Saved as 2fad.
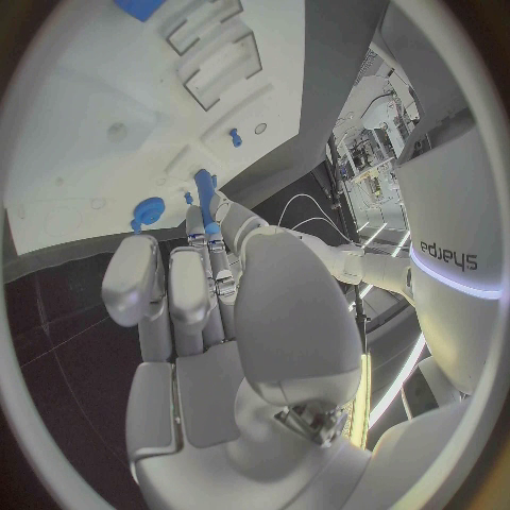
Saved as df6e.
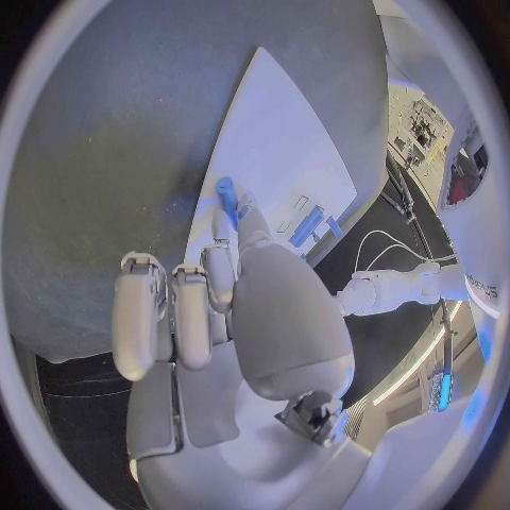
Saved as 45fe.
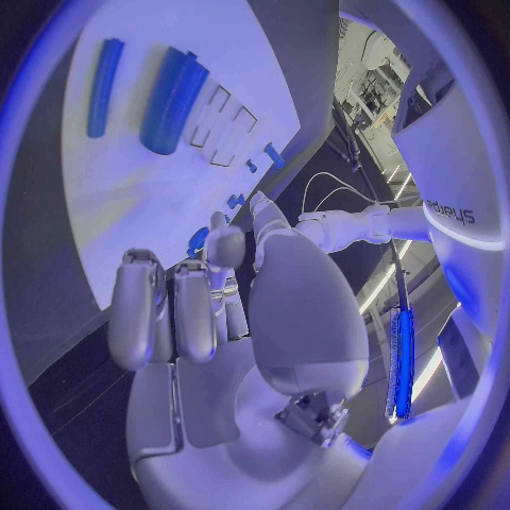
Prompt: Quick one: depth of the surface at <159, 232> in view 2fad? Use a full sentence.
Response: The surface at <159, 232> in view 2fad has a depth from the camera of 36.4 cm.

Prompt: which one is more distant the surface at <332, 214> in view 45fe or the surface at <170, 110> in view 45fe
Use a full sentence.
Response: Between the surface at <332, 214> in view 45fe and the surface at <170, 110> in view 45fe, the object deeper in the scene is the surface at <332, 214> in view 45fe.

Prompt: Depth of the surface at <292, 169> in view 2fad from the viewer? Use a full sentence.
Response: The surface at <292, 169> in view 2fad is at a depth of 49.5 cm.

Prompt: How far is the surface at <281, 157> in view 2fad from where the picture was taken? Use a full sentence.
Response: In camera coordinates, the surface at <281, 157> in view 2fad has a depth of 35.9 cm.

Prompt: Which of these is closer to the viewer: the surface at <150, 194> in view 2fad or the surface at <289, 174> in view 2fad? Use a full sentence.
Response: The surface at <150, 194> in view 2fad and the surface at <289, 174> in view 2fad differ in depth, and the closer of them is the surface at <150, 194> in view 2fad.

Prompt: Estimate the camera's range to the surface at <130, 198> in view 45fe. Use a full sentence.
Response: In camera coordinates, the surface at <130, 198> in view 45fe has a depth of 11.8 cm.

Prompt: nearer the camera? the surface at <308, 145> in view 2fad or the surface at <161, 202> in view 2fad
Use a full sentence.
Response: For the surface at <308, 145> in view 2fad versus the surface at <161, 202> in view 2fad, closer to the camera is the surface at <161, 202> in view 2fad.

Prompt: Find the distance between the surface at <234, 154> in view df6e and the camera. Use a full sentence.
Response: The camera is separated from the surface at <234, 154> in view df6e by 9.9 cm.

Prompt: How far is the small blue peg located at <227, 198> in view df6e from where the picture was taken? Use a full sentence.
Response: Measured from the camera, the small blue peg located at <227, 198> in view df6e is 11.3 cm away.

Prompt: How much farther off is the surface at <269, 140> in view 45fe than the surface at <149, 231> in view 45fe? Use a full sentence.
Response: Along the optical axis, the surface at <269, 140> in view 45fe lies beyond the surface at <149, 231> in view 45fe by 6.4 cm.

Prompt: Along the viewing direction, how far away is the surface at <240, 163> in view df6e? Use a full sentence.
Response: The estimated depth of the surface at <240, 163> in view df6e from the camera is 10.8 cm.

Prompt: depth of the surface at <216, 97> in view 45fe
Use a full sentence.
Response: From where the picture was taken, the surface at <216, 97> in view 45fe is about 10.0 cm away.

